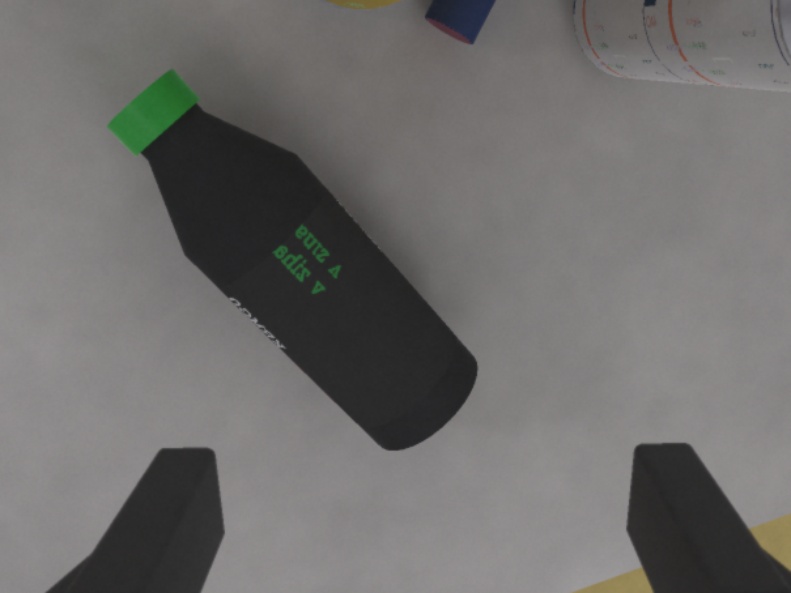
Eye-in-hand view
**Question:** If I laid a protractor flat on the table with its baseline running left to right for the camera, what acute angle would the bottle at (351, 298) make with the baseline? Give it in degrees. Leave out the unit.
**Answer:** 51

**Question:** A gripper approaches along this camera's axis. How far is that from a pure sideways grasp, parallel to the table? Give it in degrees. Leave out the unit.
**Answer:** 69

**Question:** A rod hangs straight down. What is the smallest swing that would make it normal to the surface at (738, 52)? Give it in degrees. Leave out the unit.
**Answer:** 90

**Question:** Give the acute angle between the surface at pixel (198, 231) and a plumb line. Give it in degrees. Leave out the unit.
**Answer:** 49

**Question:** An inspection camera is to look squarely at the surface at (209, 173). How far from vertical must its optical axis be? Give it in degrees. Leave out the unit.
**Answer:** 26

